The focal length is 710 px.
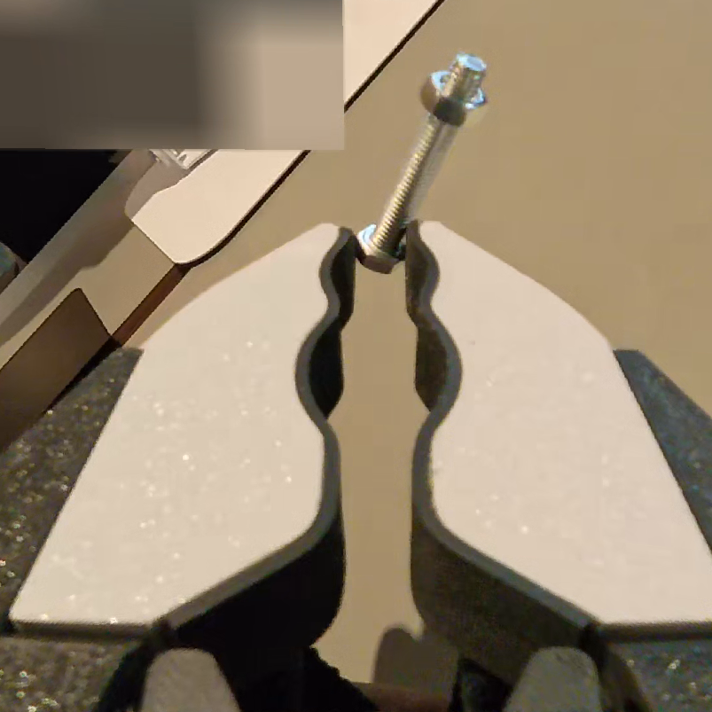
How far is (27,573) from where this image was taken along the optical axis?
2.78 inches

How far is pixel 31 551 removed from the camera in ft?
0.237

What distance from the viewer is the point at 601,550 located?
72mm

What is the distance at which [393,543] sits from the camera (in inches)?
7.53

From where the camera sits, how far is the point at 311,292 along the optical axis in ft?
0.355

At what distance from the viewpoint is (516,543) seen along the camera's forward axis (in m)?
0.073

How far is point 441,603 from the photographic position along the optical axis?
0.076 metres

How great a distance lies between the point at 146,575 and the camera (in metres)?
0.070
